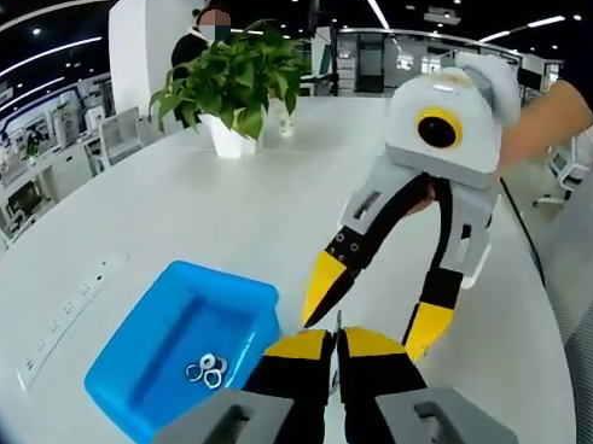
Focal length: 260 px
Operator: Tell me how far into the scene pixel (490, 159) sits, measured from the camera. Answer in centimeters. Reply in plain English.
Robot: Roughly 11.1 cm.
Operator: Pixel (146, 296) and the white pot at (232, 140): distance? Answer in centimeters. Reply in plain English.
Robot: About 48.6 cm, straight-line.
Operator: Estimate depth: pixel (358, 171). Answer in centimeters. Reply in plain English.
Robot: I'd say 49.9 cm.
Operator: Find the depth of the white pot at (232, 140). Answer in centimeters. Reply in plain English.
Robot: I'd estimate 60.5 cm.
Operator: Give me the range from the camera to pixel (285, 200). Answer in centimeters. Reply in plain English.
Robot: It's 42.6 cm away.
